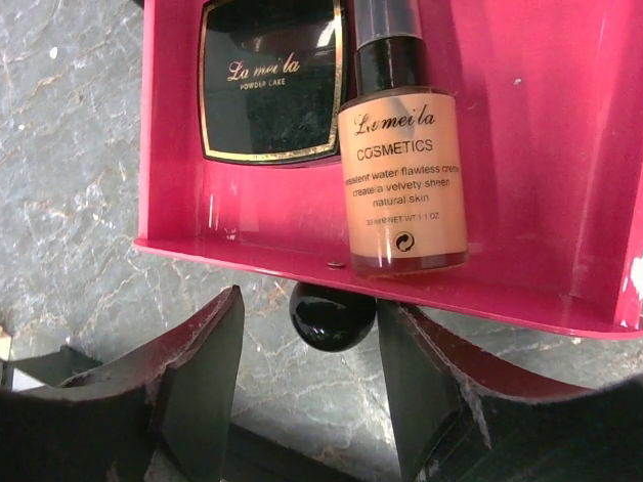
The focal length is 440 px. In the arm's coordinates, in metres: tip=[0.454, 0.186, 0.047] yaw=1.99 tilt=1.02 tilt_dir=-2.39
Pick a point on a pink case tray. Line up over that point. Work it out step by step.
Pink case tray: pixel (561, 71)
Where the gripper would land: (309, 296)
Error right in the image ≈ 0.077 m
Error up in the image ≈ 0.070 m
Image right, in the arm's axes = (cos(yaw), sin(yaw)) = (cos(1.99), sin(1.99)) = (-0.407, 0.913)
Image up, in the arm's axes = (-sin(yaw), cos(yaw)) = (-0.913, -0.407)
Move = error right × image right + error up × image up = 0.077 × (-0.407, 0.913) + 0.070 × (-0.913, -0.407) = (-0.095, 0.042) m
Goal = tip + move = (0.454, 0.186) + (-0.095, 0.042) = (0.359, 0.228) m
Length of the move = √((-0.095)² + 0.042²) = 0.104 m
Already lined up (within 0.02 m)? 0.104 ≥ 0.02, so no
